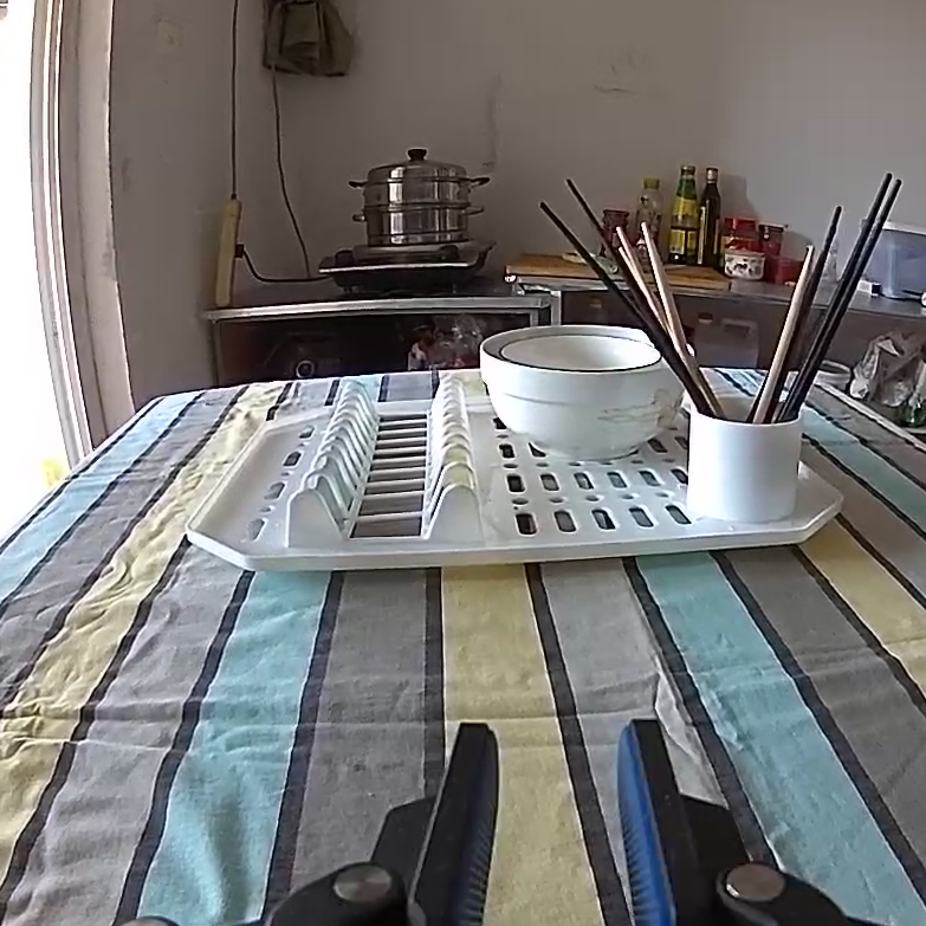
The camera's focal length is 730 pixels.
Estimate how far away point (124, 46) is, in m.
0.89
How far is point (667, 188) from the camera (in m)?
1.63
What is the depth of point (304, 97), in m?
1.54
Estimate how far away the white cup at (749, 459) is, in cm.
43.1
